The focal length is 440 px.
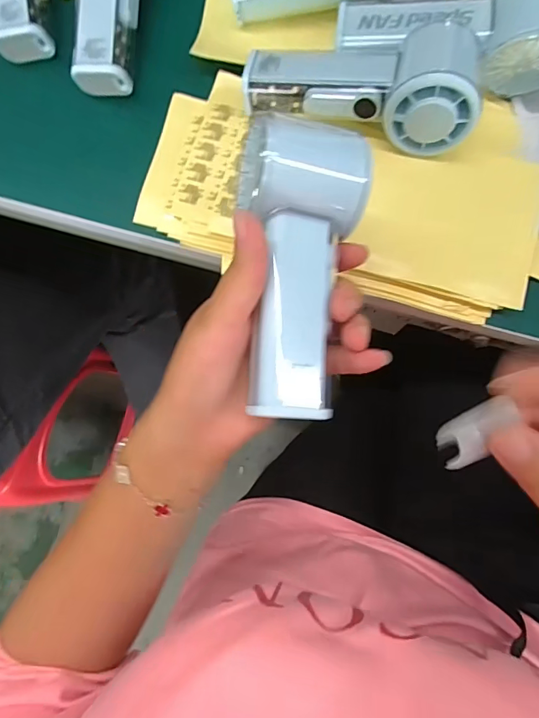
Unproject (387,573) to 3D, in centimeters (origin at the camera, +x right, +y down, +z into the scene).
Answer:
(9.5, 17.3, 35.8)

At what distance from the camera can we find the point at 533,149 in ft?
1.050

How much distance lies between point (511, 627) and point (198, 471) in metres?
0.285

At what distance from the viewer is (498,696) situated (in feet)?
0.643

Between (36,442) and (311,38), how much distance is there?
0.610 m

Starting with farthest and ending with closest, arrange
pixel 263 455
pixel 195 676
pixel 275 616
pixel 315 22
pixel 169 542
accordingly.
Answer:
pixel 263 455 > pixel 315 22 > pixel 169 542 > pixel 275 616 > pixel 195 676

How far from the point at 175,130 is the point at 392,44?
160mm

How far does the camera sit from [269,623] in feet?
0.724

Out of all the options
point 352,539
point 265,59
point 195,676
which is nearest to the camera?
point 195,676

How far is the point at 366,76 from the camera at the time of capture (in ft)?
0.956

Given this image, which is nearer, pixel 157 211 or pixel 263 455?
pixel 157 211

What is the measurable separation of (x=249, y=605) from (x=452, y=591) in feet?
0.703

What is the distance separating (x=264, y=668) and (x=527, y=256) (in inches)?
11.43

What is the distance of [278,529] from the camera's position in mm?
413

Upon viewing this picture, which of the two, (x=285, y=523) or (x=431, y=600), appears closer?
(x=431, y=600)

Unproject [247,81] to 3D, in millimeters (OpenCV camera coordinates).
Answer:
(-15, -188, 301)

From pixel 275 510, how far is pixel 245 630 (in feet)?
0.725

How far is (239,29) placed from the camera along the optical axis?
1.119 feet

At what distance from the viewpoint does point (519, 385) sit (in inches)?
6.98

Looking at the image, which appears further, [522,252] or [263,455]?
[263,455]

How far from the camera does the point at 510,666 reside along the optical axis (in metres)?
0.213

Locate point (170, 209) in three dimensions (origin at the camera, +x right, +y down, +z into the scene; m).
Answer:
(-0.071, -0.107, 0.318)

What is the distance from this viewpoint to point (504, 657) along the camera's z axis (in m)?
0.217
